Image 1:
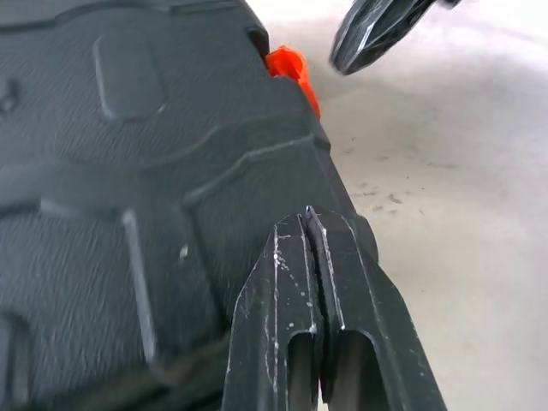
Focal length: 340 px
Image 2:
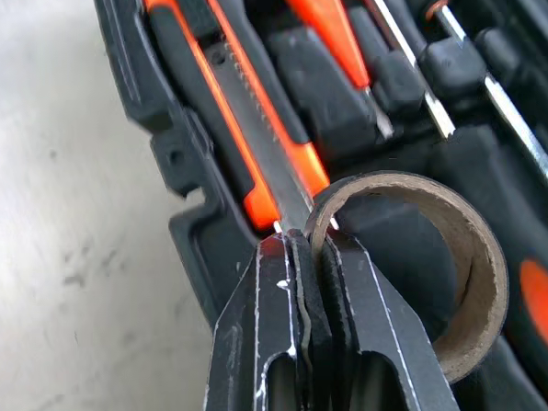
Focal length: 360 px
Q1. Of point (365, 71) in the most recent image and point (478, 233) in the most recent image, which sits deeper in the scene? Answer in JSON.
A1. {"answer": "point (365, 71) in the most recent image"}

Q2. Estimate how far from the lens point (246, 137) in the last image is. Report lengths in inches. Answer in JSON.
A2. {"answer_in": 4.9}

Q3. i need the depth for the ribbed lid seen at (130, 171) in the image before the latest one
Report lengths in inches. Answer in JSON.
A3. {"answer_in": 3.8}

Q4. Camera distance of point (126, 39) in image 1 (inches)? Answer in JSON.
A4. {"answer_in": 5.2}

